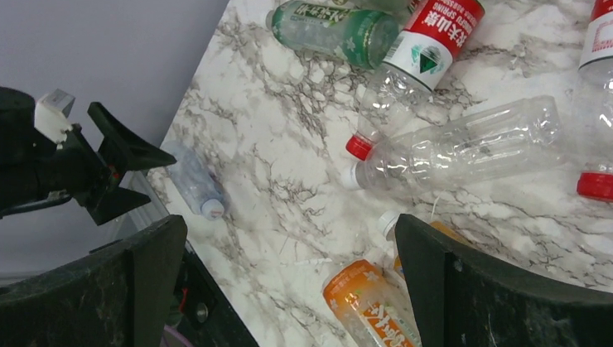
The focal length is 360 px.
**How far into the scene is the orange bottle seen at (374,314), counting from the camera? Reply in plain English.**
Maybe 34.3 cm.

**I'd like to know the distance between pixel (357,286) and the orange bottle seen at (374,314). Reply in plain English.**
Estimated: 3.0 cm.

**What's the camera's distance to pixel (357,286)? Reply in plain English.**
Close to 35.8 cm.

**Quick one: depth of pixel (140,29)? Reply in plain English.**
Close to 64.5 cm.

**please estimate depth for pixel (235,25)
Reply in plain English.**
Around 64.8 cm.

**Is pixel (476,136) less than 70 cm from the camera? Answer yes or no.**
yes

**What's the distance to pixel (121,322) from the camera position? Reply in plain English.**
9.5 cm.

